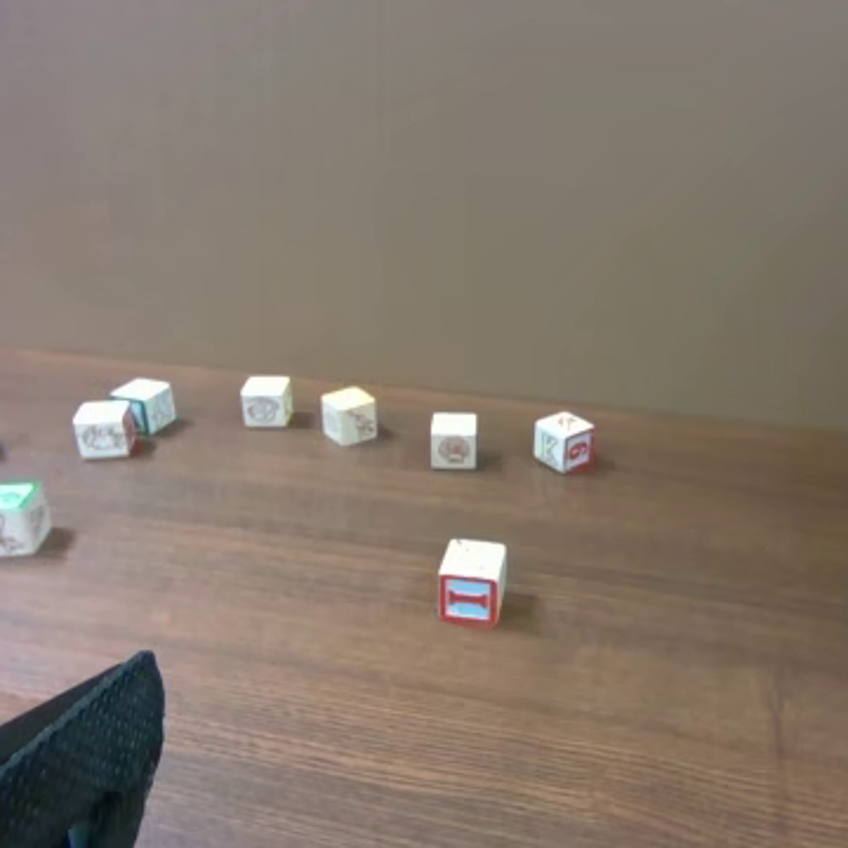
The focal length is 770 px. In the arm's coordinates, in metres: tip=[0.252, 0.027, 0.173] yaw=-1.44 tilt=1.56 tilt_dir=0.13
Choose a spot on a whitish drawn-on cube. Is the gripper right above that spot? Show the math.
Whitish drawn-on cube: at (474, 566)
Going straight down, the gripper lands: below the image
Offset right in the image ≈ -0.023 m
Offset up in the image ≈ 0.242 m
Image right, in the arm's axes = (cos(yaw), sin(yaw)) = (cos(-1.44), sin(-1.44)) = (0.130, -0.991)
Image up, in the arm's axes = (-sin(yaw), cos(yaw)) = (0.991, 0.130)
Move = offset right × image right + offset up × image up = -0.023 × (0.130, -0.991) + 0.242 × (0.991, 0.130) = (0.237, 0.054) m
New position = tip + move = (0.252, 0.027) + (0.237, 0.054) = (0.489, 0.081) m
Distance to move = √(0.237² + 0.054²) = 0.243 m
Lined up (within 0.02 m)? 0.243 ≥ 0.02, so no
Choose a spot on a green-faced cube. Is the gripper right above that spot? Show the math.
Green-faced cube: at (8, 519)
Going straight down, the gripper lands: below the image
Offset right in the image ≈ -0.277 m
Offset up in the image ≈ 0.272 m
Image right, in the arm's axes = (cos(yaw), sin(yaw)) = (cos(-1.44), sin(-1.44)) = (0.130, -0.991)
Image up, in the arm's axes = (-sin(yaw), cos(yaw)) = (0.991, 0.130)
Move = offset right × image right + offset up × image up = -0.277 × (0.130, -0.991) + 0.272 × (0.991, 0.130) = (0.234, 0.310) m
New position = tip + move = (0.252, 0.027) + (0.234, 0.310) = (0.486, 0.337) m
Distance to move = √(0.234² + 0.310²) = 0.388 m
Lined up (within 0.02 m)? 0.388 ≥ 0.02, so no
